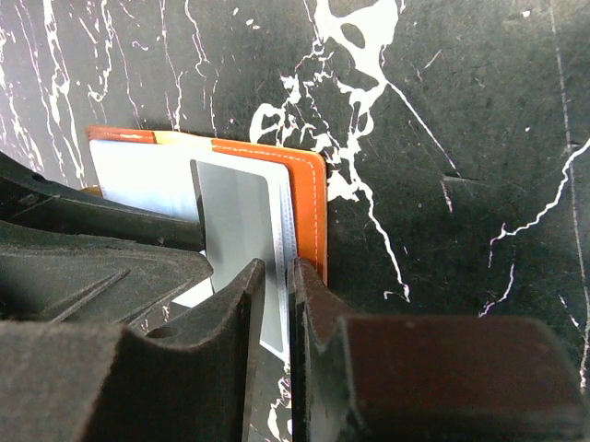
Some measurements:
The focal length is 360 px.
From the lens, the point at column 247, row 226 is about 0.160 meters away.
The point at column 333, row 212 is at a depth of 0.135 meters.
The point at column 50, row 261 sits 0.138 meters from the camera.
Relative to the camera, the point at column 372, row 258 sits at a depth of 0.131 meters.
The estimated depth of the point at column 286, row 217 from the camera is 0.142 meters.
